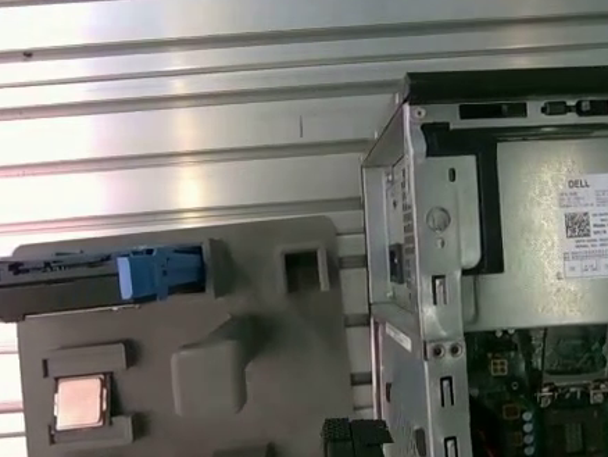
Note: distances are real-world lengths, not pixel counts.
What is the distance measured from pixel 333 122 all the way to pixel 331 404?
0.630ft

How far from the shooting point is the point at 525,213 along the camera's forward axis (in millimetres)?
220

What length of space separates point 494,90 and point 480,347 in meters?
0.199

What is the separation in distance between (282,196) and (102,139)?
0.131 metres

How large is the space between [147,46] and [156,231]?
0.130m

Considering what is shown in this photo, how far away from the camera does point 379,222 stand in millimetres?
368

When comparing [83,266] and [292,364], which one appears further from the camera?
[292,364]

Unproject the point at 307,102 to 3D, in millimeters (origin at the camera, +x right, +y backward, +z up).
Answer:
(3, -384, 88)

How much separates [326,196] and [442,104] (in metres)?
0.174

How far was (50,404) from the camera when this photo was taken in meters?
0.363

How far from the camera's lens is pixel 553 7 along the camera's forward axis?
0.388 meters

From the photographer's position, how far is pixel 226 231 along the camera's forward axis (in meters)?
0.374

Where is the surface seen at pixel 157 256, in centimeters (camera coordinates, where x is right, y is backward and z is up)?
(-6.3, -23.8, -1.2)

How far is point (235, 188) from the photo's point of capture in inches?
15.01

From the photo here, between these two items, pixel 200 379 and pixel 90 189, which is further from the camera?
pixel 90 189

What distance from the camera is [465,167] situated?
0.686 ft

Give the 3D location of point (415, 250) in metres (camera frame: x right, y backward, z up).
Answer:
(0.042, -0.208, -0.008)

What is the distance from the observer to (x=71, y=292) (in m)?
0.222

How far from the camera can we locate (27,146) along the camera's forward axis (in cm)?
38.4

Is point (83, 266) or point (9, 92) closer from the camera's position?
point (83, 266)
